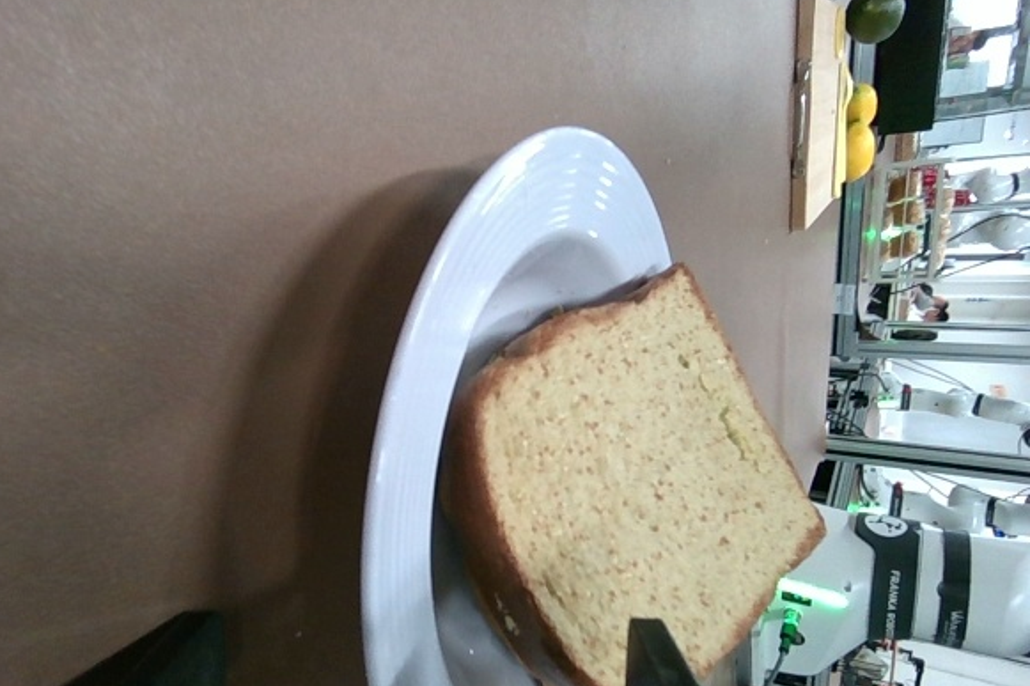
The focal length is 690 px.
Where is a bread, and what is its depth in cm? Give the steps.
Location: (623, 484)
Edges: (532, 332), (710, 671)
Apparent size = √((710 − 532)² + (671 − 332)²) = 383 px
Actual size ≈ 10.8 cm
Distance from the camera = focal length × actual size / apparent size = 690 × 10.8 / 383 = 19.5 cm
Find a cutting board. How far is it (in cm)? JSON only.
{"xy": [819, 64], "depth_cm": 73.7}
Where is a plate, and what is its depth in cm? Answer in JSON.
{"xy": [559, 227], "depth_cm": 20.5}
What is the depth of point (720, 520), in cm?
21.7
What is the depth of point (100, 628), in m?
0.127
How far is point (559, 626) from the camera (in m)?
0.172
